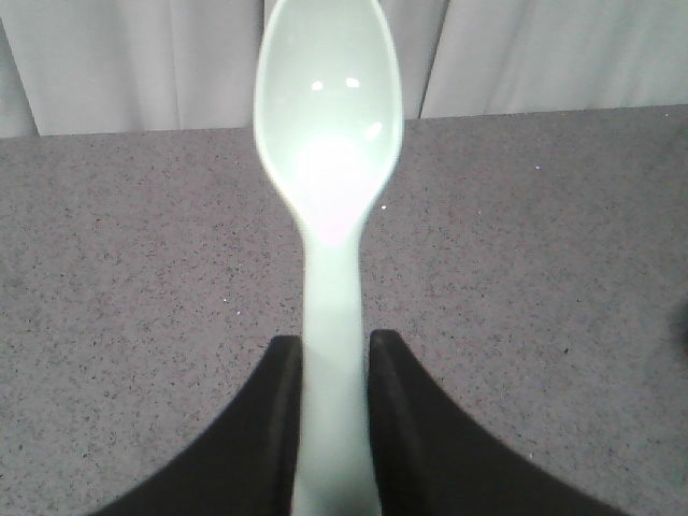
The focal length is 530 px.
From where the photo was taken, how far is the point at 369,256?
561mm

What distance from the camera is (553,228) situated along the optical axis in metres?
0.616

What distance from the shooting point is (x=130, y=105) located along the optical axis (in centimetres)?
66.4

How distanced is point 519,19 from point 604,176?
235mm

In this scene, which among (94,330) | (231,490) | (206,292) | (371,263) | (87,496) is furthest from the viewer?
(371,263)

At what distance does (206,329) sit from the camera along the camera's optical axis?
1.579ft

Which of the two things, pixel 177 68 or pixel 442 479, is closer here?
pixel 442 479

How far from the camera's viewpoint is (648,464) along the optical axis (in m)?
0.427

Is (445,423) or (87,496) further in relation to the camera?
(87,496)

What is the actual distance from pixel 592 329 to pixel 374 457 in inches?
20.25

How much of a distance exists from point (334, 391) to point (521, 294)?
0.481 metres

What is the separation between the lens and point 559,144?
2.431 feet

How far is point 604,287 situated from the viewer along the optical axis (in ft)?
1.832

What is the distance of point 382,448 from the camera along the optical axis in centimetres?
7.3

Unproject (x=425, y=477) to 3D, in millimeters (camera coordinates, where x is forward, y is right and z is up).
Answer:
(66, 12, -30)

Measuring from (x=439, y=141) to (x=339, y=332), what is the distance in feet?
2.093

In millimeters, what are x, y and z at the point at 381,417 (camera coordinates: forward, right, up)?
(81, 8, -28)

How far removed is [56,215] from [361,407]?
1.854 feet

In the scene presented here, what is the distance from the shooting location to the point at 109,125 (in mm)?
671

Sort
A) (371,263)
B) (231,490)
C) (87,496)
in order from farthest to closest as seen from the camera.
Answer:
1. (371,263)
2. (87,496)
3. (231,490)

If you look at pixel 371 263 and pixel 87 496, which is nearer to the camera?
pixel 87 496

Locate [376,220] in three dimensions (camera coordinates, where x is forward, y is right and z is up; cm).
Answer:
(59.8, 5.1, 1.6)

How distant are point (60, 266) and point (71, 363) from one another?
0.116 metres
